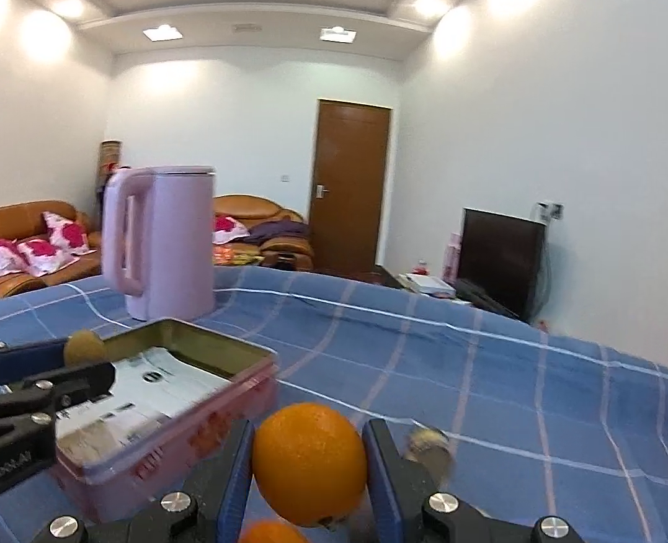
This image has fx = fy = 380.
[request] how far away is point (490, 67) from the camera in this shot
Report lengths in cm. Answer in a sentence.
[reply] The depth of point (490, 67) is 211.7 cm.
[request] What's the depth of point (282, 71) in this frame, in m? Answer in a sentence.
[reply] The distance from the camera to point (282, 71) is 4.058 m.
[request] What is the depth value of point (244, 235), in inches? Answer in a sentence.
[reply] Along the camera's viewing axis, point (244, 235) is 138.5 in out.
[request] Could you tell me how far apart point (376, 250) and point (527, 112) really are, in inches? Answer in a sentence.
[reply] The real-world distance between point (376, 250) and point (527, 112) is approximately 117.2 in.
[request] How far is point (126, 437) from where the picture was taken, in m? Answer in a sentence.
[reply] Relative to the camera, point (126, 437) sits at a depth of 0.233 m.
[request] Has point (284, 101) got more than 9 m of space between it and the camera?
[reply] no
